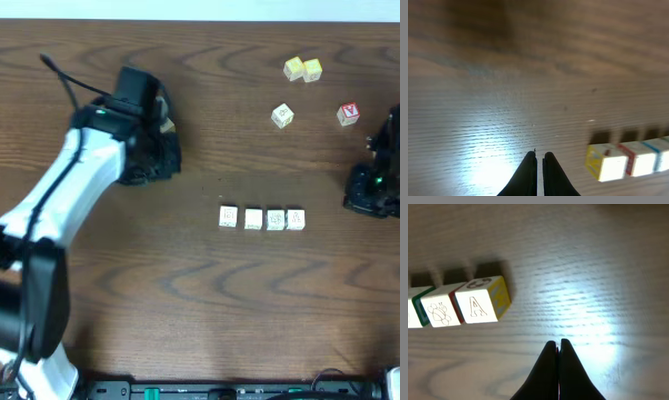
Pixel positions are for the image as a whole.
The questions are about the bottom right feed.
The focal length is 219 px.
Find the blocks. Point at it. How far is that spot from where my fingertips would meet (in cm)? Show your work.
Where the fingertips would meet: at (553, 358), depth ≈ 9.5 cm
Blocks: at (429, 304), depth ≈ 18.4 cm
Ahead = object depth - fingertip depth = 18.4 - 9.5 = 8.9 cm
Right of the fingertips ≈ -10.6 cm
Down from the fingertips ≈ -1.3 cm
Total distance = sqrt(ahead^2 + right^2 + down^2) = sqrt(8.9^2 + (-10.6)^2 + (-1.3)^2) = 13.9 cm
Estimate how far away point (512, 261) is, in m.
0.19
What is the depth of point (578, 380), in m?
0.06
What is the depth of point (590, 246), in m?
0.17
